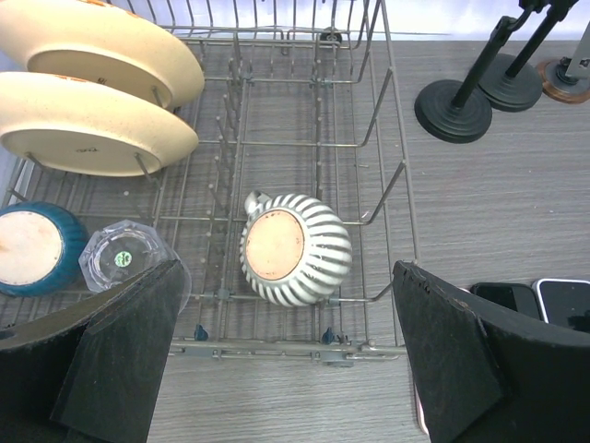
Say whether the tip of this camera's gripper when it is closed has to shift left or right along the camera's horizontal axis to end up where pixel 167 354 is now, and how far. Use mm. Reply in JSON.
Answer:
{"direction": "left", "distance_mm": 43}

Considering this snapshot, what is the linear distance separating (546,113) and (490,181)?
0.174 meters

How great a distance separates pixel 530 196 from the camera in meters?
0.485

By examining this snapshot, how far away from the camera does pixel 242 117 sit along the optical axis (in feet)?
1.688

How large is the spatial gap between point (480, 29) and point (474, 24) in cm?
1.8

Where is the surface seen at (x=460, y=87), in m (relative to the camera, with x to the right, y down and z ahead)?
(0.229, -0.190, 0.500)

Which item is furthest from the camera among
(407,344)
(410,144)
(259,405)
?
(410,144)

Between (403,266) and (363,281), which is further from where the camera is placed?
(363,281)

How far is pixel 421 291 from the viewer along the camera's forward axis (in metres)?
0.118

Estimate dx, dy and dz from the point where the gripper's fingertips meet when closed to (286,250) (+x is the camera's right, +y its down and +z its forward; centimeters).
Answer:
(-0.4, 0.4, 14.3)

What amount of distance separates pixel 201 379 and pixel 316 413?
0.401 ft

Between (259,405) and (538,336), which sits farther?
(259,405)

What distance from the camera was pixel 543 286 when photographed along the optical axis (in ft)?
1.374

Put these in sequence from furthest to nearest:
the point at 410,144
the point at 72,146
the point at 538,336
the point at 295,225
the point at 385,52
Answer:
the point at 385,52 > the point at 410,144 > the point at 72,146 > the point at 295,225 > the point at 538,336

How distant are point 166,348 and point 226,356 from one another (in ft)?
0.870

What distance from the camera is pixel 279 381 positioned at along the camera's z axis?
373 millimetres

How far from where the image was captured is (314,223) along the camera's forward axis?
0.295 meters

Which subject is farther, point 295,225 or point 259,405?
point 259,405

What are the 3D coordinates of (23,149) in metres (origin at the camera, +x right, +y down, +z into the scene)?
(-0.249, -0.067, 0.327)

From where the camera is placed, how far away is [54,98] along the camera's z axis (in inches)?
10.22

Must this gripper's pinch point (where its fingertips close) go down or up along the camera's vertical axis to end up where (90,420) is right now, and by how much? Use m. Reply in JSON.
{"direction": "down", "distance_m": 0.026}

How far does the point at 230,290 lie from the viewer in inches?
16.05

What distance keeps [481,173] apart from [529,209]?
0.076m

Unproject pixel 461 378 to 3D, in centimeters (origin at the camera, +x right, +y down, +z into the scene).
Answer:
(4.2, 3.9, 9.1)

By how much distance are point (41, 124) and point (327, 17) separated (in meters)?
0.459

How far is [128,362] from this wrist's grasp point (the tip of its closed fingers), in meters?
0.069

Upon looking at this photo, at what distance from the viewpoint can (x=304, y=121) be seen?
52.2 centimetres
